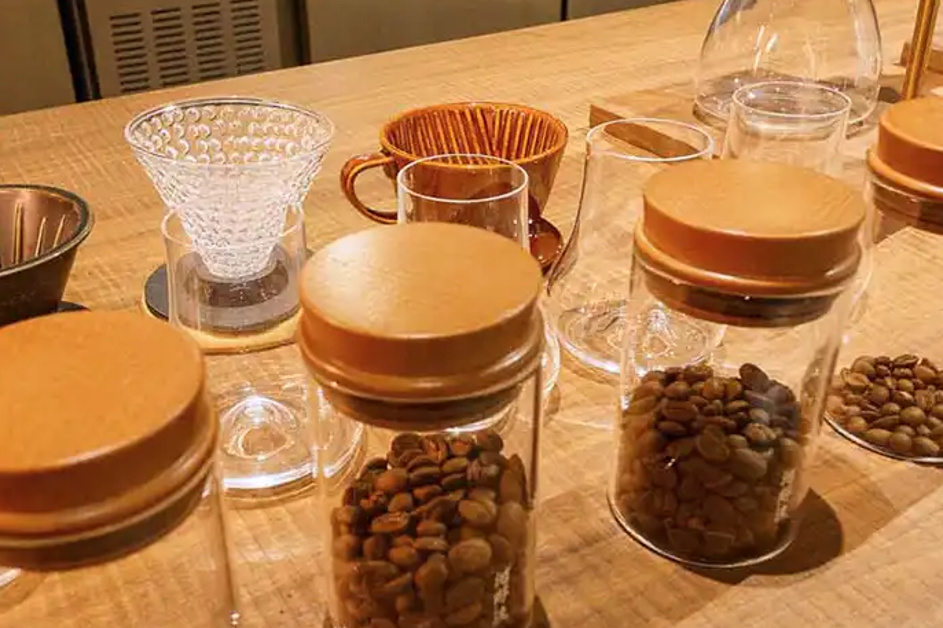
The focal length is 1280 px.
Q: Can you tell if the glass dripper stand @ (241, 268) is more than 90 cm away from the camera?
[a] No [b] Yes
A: a
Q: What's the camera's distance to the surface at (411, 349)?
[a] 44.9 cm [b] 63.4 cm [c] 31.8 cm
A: c
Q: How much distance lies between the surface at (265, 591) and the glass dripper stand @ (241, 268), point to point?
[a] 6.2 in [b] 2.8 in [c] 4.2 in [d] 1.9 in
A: a
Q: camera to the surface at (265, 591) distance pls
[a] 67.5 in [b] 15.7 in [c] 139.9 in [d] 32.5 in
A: b
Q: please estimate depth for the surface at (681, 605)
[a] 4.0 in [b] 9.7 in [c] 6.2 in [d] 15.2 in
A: d
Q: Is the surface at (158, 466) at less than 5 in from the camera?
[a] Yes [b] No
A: b
